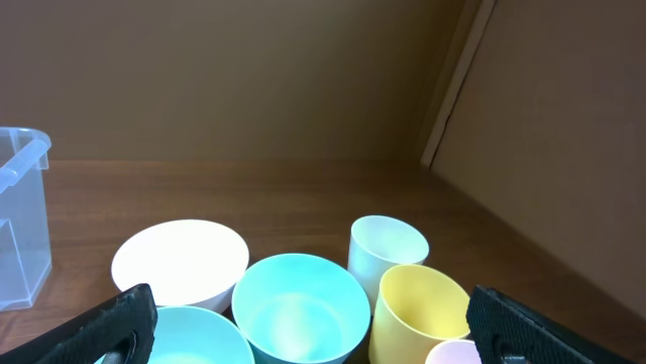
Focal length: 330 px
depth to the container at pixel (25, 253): 10.8in
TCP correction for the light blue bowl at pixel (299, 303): left 0.9in / down 7.2in
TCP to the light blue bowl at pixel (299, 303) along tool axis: 7.2in
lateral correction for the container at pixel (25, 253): left
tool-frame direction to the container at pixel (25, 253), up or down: down
